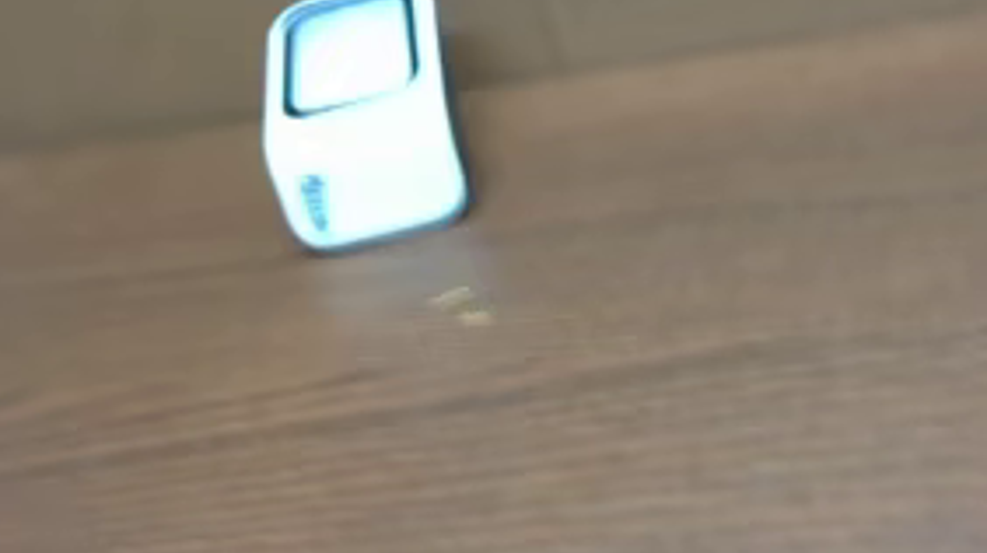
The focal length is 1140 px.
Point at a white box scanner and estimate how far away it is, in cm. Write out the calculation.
Pixel: (358, 131)
Opposite edges: (265, 132), (447, 98)
Apparent span = sqrt((447 - 265)^2 + (132 - 98)^2) = 185 px
Real span ≈ 9.2 cm
Depth = focal length * real span / apparent span = 1140 * 9.2 / 185 = 56.7 cm
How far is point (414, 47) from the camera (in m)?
0.574
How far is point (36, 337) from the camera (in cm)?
57.5
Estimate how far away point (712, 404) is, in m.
0.405
